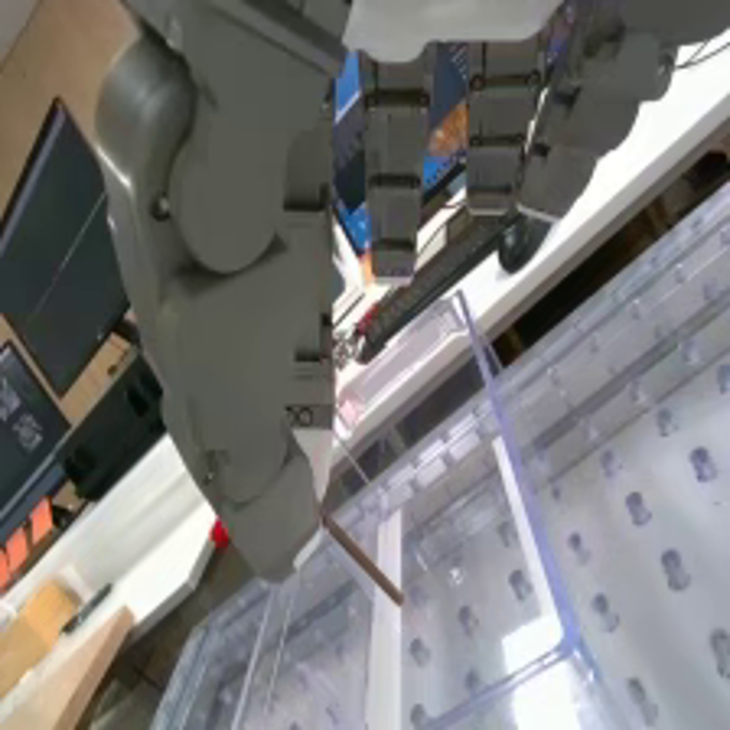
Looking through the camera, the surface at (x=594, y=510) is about 7.0 in away.
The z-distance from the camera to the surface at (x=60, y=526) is 51.3 in.
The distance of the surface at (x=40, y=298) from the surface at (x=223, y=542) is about 33.0 in.
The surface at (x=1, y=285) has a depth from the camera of 46.0 in.
